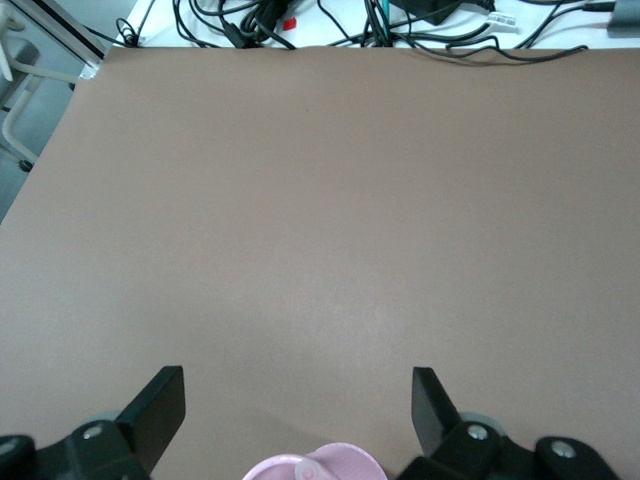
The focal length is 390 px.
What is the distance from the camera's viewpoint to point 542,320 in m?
0.301

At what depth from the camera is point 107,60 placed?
0.671m

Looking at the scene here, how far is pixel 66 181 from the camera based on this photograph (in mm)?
588

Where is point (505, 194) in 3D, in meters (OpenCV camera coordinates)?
(0.163, -0.045, 0.346)

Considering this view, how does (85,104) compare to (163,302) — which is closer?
(163,302)

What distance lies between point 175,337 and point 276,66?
365 millimetres

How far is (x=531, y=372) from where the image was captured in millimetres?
293

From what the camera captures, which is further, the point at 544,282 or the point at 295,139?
the point at 295,139

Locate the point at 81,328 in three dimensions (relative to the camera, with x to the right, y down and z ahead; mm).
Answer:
(-299, 104, 476)

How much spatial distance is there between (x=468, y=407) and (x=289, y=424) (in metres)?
0.154

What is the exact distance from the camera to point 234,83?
53.2 centimetres

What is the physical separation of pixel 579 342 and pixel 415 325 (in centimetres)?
12.2

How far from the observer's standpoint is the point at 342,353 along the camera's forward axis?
1.149 feet

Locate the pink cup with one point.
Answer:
(320,465)

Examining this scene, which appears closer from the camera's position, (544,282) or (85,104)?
(544,282)

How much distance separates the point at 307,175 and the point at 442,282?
189 millimetres

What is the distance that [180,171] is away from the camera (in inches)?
20.02

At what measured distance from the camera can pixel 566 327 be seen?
0.294 metres
